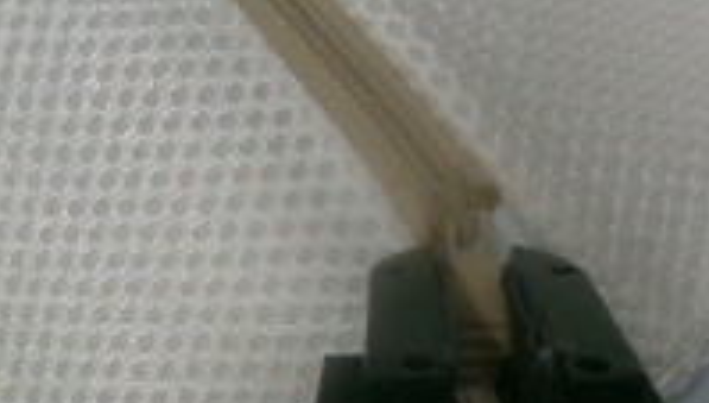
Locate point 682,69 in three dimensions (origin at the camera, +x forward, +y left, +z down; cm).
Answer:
(13.2, -5.6, -2.2)

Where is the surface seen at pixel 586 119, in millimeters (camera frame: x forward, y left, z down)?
(126, -38, -13)

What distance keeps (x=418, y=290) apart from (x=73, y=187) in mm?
57

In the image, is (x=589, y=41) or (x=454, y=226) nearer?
(x=454, y=226)

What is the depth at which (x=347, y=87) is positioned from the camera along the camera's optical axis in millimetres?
124

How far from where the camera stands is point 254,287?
0.109m

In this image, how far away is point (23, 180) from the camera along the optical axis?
4.68 inches

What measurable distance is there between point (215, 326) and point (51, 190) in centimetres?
3.4

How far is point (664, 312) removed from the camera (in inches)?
4.33

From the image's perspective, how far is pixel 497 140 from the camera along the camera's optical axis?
12.2cm

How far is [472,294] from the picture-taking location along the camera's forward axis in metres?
0.100

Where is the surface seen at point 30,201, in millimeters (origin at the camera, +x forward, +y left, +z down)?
(117, 48, 0)

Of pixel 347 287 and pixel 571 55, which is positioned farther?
pixel 571 55

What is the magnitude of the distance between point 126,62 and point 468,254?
0.061 meters

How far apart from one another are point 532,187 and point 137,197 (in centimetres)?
5.9

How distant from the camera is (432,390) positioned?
7.4 centimetres

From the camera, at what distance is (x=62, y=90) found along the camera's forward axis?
12.4 cm

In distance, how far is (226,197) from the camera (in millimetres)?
115

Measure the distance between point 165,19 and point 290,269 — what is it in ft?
0.157

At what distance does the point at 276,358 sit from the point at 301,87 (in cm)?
4.4
